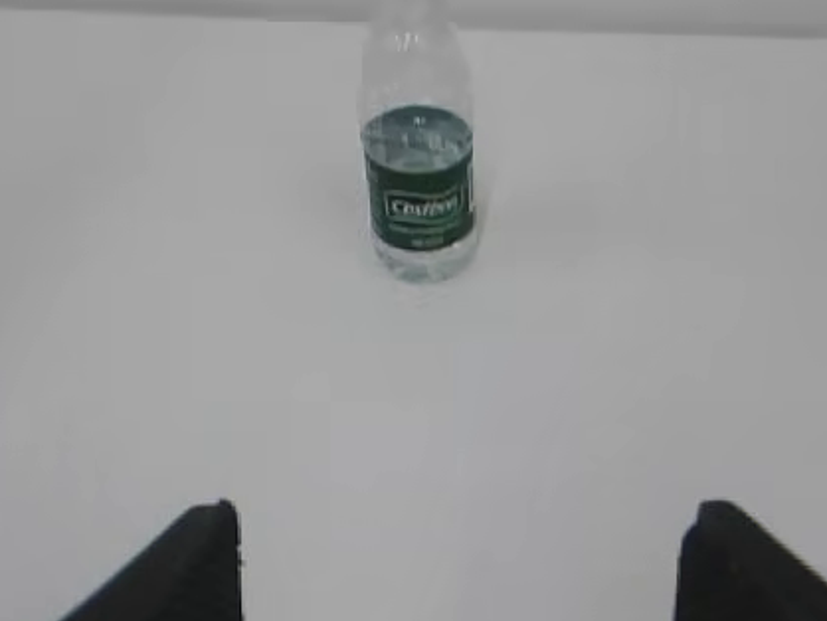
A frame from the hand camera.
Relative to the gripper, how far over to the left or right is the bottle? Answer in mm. left: 11
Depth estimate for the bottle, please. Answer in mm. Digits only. 458
